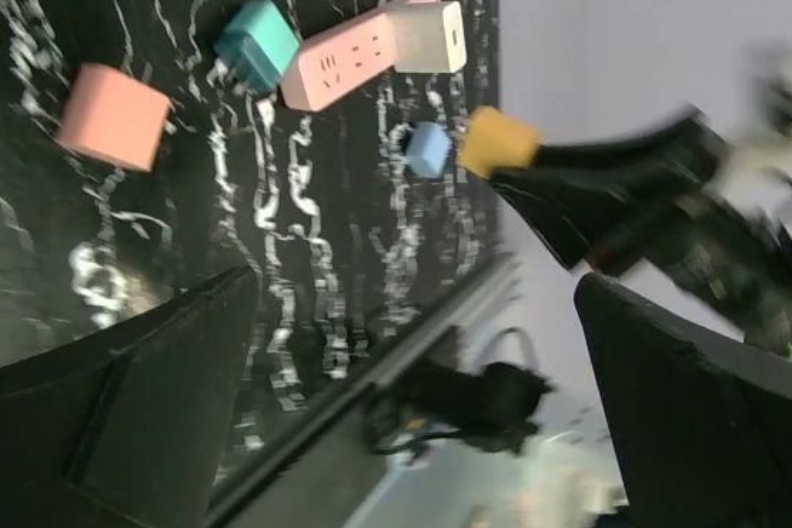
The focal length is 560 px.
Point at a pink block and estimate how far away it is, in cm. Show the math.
Pixel: (114, 116)
Edge pixels: (101, 158), (128, 77)
Apparent size = sqrt((128 - 101)**2 + (158 - 77)**2) = 85 px
True size ~ 4.4 cm
Distance = focal length * true size / apparent size = 560 * 4.4 / 85 = 29.0 cm
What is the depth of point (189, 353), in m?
0.104
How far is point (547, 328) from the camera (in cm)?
91.2
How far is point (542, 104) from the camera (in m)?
0.781
